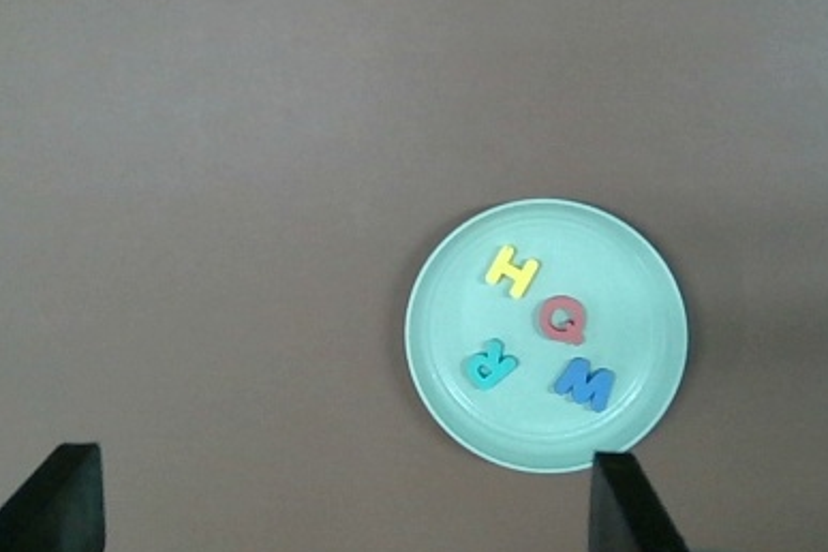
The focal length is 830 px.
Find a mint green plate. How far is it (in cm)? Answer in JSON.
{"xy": [495, 379], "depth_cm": 61.3}
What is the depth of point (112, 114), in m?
0.64
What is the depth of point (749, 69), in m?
0.59
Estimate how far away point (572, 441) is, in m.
0.61
